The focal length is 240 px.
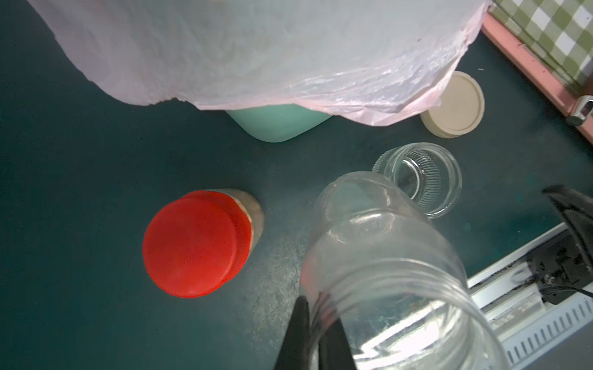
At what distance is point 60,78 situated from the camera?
299mm

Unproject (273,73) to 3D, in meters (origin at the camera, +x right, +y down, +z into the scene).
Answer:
(-0.008, -0.039, 0.090)

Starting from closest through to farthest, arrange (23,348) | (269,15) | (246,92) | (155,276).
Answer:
(269,15)
(246,92)
(155,276)
(23,348)

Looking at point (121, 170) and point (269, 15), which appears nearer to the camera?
point (269, 15)

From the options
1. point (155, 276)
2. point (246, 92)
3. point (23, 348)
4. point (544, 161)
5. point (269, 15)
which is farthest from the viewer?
point (544, 161)

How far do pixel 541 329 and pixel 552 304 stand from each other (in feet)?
0.11

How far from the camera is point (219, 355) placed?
0.990 ft

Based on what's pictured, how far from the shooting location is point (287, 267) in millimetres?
306

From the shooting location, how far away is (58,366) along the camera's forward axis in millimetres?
296

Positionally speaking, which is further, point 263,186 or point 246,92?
point 263,186

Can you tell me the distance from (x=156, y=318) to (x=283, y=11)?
0.34 m

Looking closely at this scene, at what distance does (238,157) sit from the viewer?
30.5cm

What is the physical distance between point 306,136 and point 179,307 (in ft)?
0.80

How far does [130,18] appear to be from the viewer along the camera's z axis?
0.07 metres

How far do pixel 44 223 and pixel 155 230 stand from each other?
22.5 centimetres

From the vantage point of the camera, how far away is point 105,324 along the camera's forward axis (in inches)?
11.73

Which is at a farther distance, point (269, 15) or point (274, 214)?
point (274, 214)

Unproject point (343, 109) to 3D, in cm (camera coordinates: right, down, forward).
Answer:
(2.3, -3.5, 11.7)

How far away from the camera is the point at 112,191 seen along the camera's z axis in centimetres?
30.0

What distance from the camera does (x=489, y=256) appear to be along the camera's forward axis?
31.5 centimetres

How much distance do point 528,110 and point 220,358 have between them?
0.51 metres

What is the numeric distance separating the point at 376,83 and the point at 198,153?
249 millimetres

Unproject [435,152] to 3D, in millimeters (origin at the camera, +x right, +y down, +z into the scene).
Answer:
(155, -34, 261)
